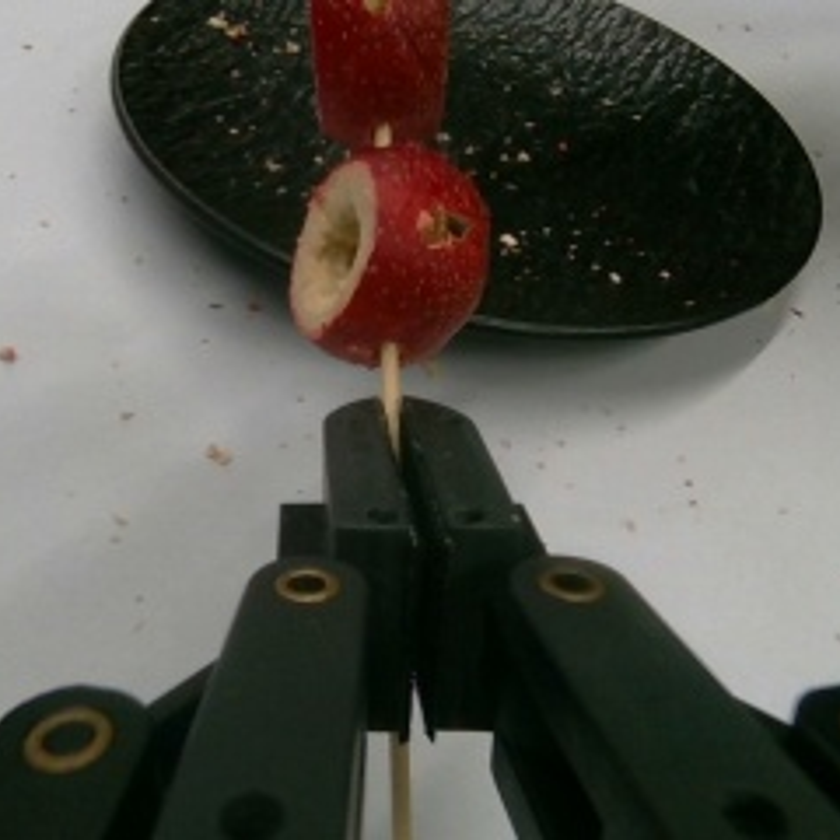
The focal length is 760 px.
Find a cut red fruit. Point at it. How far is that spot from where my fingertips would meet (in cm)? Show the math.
Where the fingertips would meet: pixel (377, 470), depth ≈ 11.4 cm
Cut red fruit: pixel (397, 232), depth ≈ 8.2 cm
Forward = object depth - fingertip depth = 8.2 - 11.4 = -3.2 cm
Right of the fingertips ≈ 0.0 cm
Down from the fingertips ≈ -2.8 cm
Distance = √(forward² + right² + down²) = √((-3.2)² + 0.0² + (-2.8)²) = 4.3 cm
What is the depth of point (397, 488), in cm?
8.4
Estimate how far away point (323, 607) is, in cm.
6.8
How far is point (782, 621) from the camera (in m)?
0.151
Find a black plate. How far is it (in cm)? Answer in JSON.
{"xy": [638, 166], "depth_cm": 23.7}
